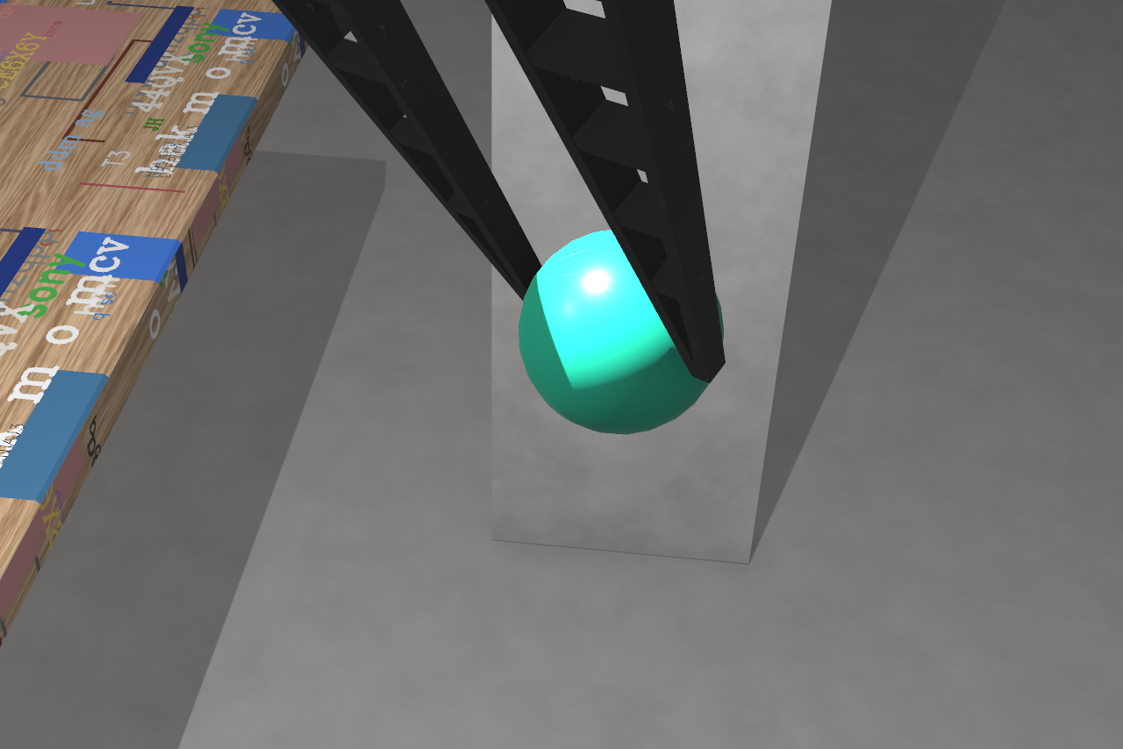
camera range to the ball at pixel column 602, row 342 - 281mm
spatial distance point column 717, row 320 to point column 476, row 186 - 52mm
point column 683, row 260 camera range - 249mm
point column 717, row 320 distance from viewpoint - 273mm
